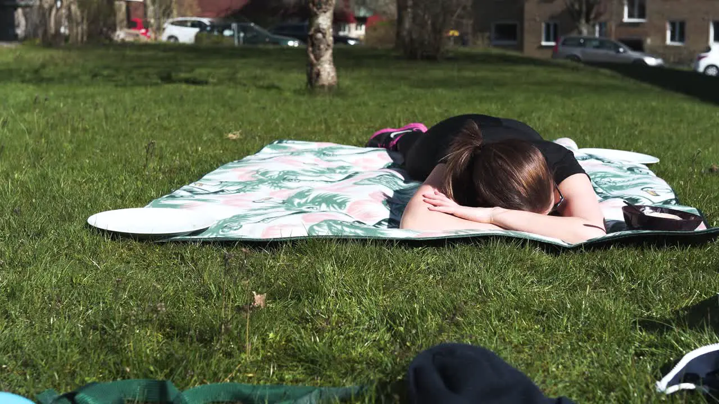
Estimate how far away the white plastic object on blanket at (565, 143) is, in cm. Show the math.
Endpoints: (555, 139), (577, 150)
True size ≈ 21.4 cm
Size in pixels = sqrt((577 - 555)^2 + (150 - 139)^2) = 25 px
Focal length ≈ 740 px
Depth = focal length * true size / size in pixels = 740 * 21.4 / 25 = 633.4 cm
